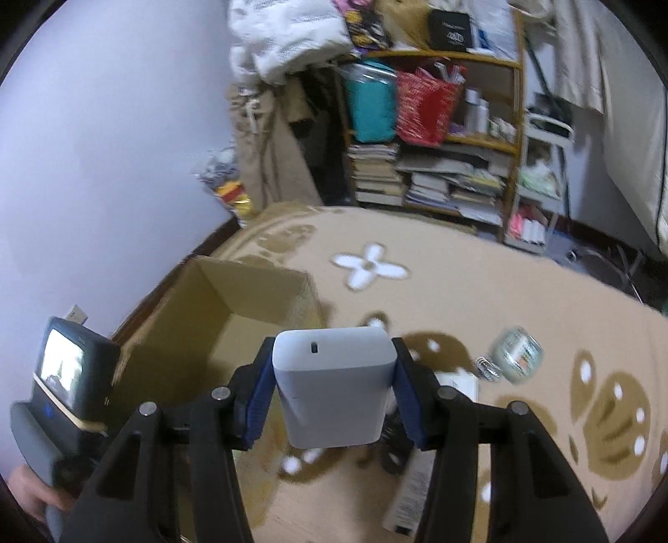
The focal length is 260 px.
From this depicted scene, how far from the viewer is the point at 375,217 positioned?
0.457m

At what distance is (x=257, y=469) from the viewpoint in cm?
15.3

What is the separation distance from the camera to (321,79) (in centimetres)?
85.4

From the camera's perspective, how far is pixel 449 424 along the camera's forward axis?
60 millimetres

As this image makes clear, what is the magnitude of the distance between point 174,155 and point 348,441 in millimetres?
1193

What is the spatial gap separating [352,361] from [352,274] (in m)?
0.261

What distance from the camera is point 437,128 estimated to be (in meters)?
0.684

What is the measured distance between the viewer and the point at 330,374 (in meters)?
0.095

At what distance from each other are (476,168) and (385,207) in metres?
0.436

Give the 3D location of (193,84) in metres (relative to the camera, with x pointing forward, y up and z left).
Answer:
(0.781, 0.866, 0.625)

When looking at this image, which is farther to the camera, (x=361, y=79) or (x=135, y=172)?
(x=135, y=172)

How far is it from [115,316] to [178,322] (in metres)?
1.012

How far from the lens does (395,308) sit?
0.303m

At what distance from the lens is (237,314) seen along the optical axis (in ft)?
1.072

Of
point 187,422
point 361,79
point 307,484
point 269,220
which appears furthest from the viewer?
point 361,79

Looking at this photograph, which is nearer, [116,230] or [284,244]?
[284,244]

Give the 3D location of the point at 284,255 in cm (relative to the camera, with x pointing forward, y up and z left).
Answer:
(42.3, 3.8, 8.0)

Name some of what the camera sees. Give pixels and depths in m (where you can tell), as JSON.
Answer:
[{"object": "grey power bank", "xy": [334, 384], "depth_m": 0.097}, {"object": "glass jar", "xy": [516, 353]}]
